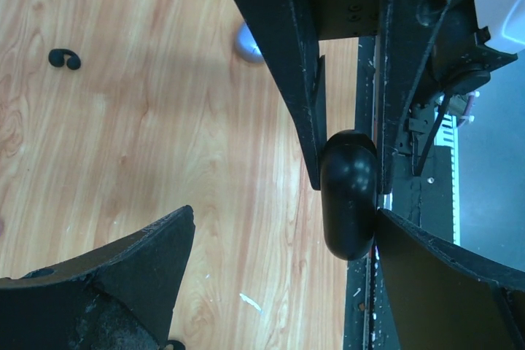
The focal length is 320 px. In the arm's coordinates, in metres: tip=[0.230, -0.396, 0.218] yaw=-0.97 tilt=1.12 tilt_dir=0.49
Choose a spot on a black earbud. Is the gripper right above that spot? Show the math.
Black earbud: pixel (58, 52)
Spot straight below the gripper: (237, 232)
Offset right in the picture ≈ -0.191 m
Offset up in the picture ≈ 0.172 m
Picture right, in the arm's axes = (cos(yaw), sin(yaw)) = (cos(-0.97), sin(-0.97)) = (0.565, -0.825)
Picture up, in the arm's axes = (-sin(yaw), cos(yaw)) = (0.825, 0.565)
Move = offset right × picture right + offset up × picture up = -0.191 × (0.565, -0.825) + 0.172 × (0.825, 0.565) = (0.034, 0.255) m
Goal = tip + move = (0.230, -0.396) + (0.034, 0.255) = (0.264, -0.141) m
Distance to move = √(0.034² + 0.255²) = 0.257 m
Lined up (within 0.02 m)? 0.257 ≥ 0.02, so no
